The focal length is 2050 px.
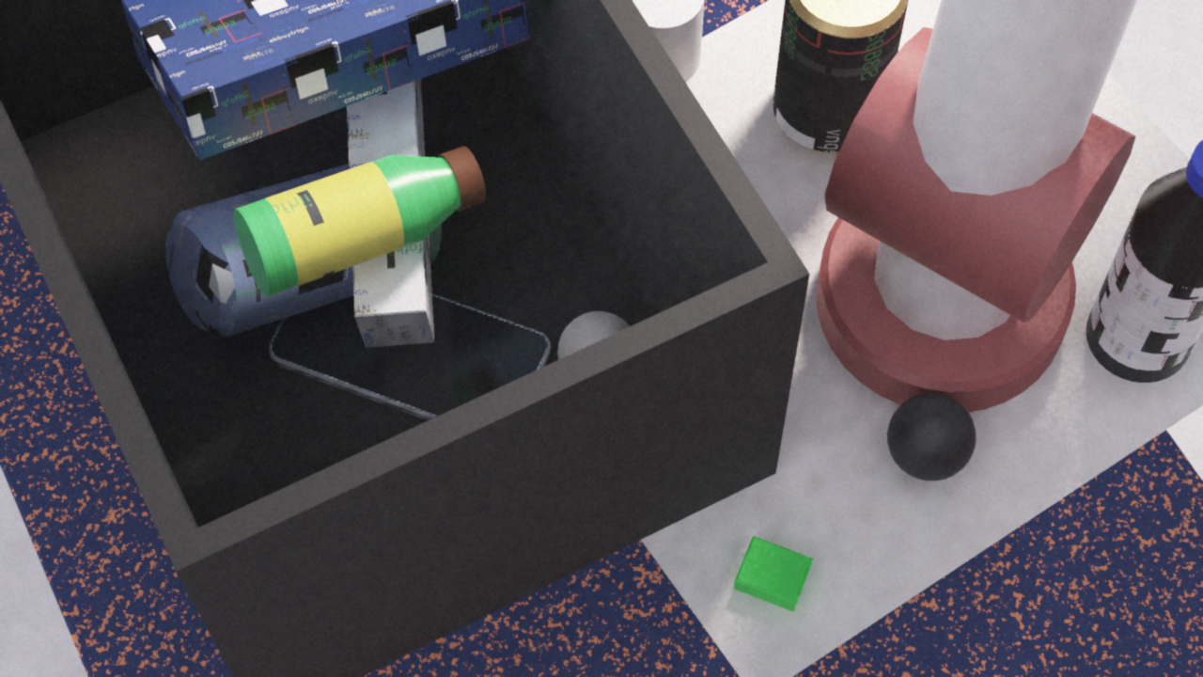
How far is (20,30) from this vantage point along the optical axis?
1.116 m

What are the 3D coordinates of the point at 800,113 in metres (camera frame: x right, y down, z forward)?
(0.113, -0.128, 1.159)

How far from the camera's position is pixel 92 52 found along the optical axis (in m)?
1.159

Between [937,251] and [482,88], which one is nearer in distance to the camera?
[937,251]

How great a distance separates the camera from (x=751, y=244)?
914mm

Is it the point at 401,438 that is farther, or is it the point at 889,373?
the point at 889,373

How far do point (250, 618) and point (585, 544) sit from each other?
0.199 meters

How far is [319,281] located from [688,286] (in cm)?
19.4

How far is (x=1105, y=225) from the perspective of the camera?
3.821 ft

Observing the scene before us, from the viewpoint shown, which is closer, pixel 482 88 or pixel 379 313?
pixel 379 313

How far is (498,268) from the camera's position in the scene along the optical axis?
3.777 feet

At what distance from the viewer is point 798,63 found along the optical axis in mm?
1123

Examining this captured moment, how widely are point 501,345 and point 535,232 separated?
0.078 meters

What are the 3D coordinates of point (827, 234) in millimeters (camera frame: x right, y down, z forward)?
(129, -59, 1163)

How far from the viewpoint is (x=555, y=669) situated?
41.22 inches

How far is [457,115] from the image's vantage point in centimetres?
119.9

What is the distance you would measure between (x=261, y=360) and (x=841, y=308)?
0.318 metres
